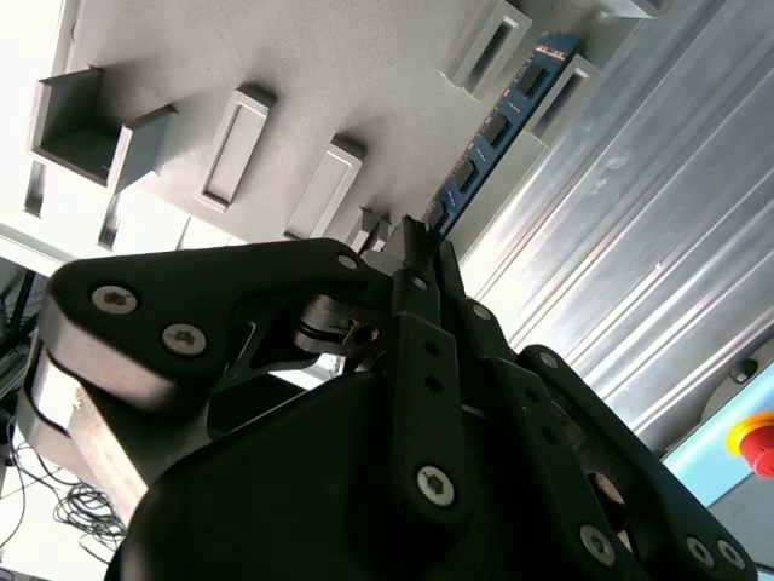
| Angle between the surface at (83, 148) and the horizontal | 86 deg |
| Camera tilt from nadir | 31 deg |
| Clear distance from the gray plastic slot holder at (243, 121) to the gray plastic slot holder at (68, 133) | 2.1 cm |
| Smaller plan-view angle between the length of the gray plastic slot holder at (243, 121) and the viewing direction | 31 deg |
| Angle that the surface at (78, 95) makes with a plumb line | 3 deg |
